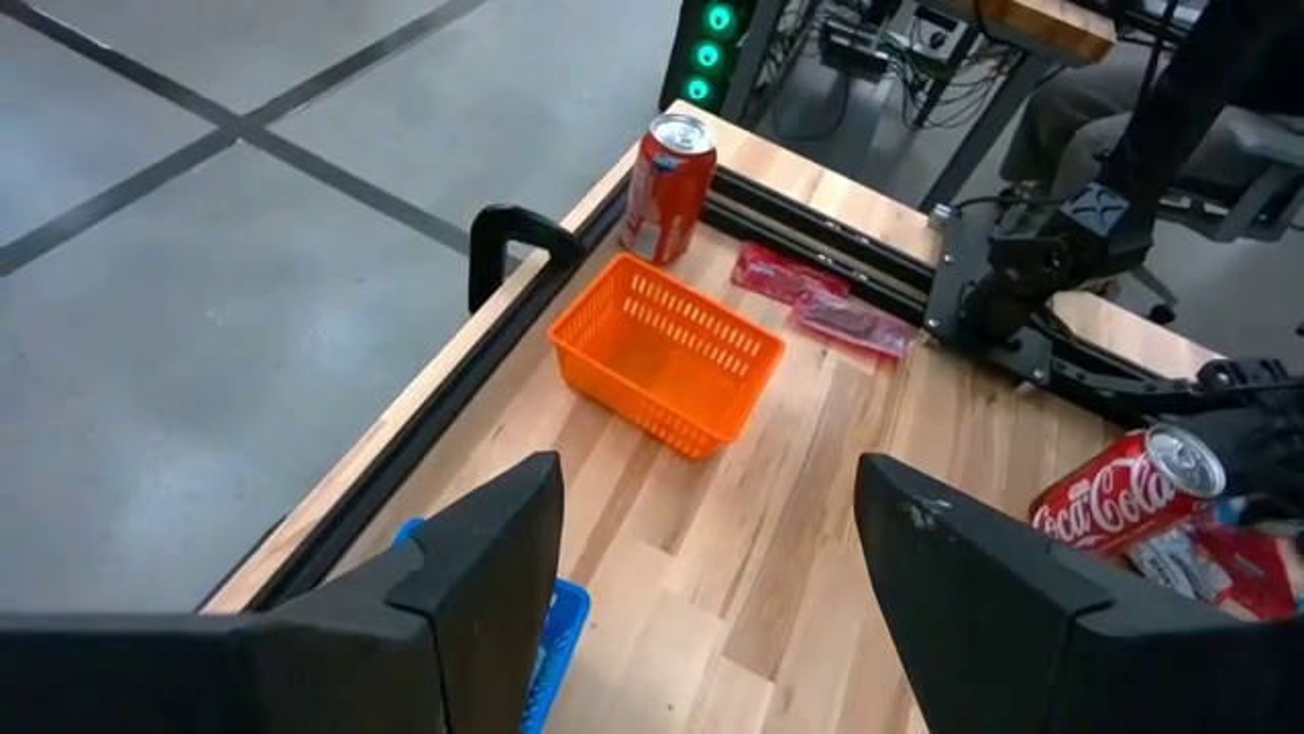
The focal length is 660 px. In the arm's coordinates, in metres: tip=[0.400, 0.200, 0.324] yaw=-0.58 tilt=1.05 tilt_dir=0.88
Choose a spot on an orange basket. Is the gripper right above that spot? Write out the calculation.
Orange basket: at (669, 357)
Where the gripper would land: below the picture
Error right in the picture ~ 0.057 m
Error up in the picture ~ 0.307 m
Picture right, in the arm's axes = (cos(yaw), sin(yaw)) = (cos(-0.58), sin(-0.58)) = (0.836, -0.548)
Picture up, in the arm's axes = (-sin(yaw), cos(yaw)) = (0.548, 0.836)
Move = error right * picture right + error up * picture up = 0.057 * (0.836, -0.548) + 0.307 * (0.548, 0.836) = (0.216, 0.225) m
New position = tip + move = (0.400, 0.200) + (0.216, 0.225) = (0.616, 0.425) m
Length of the move = sqrt(0.216**2 + 0.225**2) = 0.312 m
Lined up (within 0.02 m)? 0.312 >= 0.02, so no
